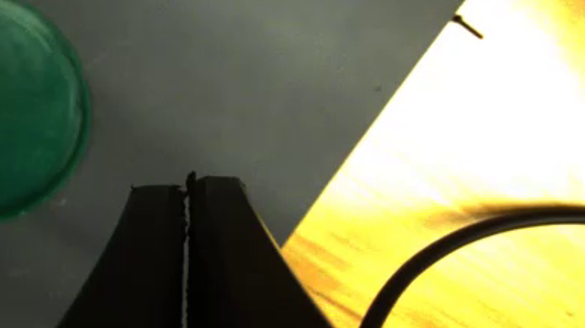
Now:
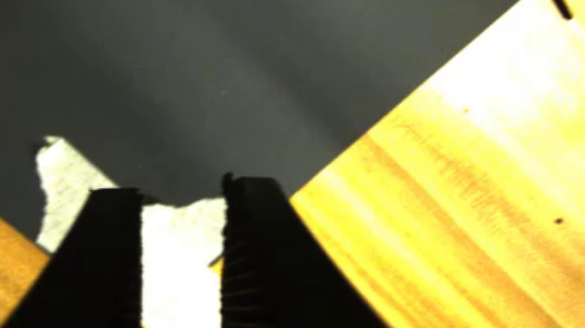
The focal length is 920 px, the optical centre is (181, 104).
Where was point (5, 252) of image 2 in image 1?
out of view
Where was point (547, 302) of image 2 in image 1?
out of view
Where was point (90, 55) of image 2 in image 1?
out of view
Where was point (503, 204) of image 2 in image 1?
out of view
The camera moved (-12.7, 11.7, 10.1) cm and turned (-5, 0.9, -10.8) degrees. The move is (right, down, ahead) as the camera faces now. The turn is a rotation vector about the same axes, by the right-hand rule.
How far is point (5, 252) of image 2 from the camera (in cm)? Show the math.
Same point in image 1: out of view, so can't triangulate
Depth: about 25.9 cm
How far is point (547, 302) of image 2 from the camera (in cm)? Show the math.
Same point in image 1: out of view, so can't triangulate
Depth: about 28.1 cm
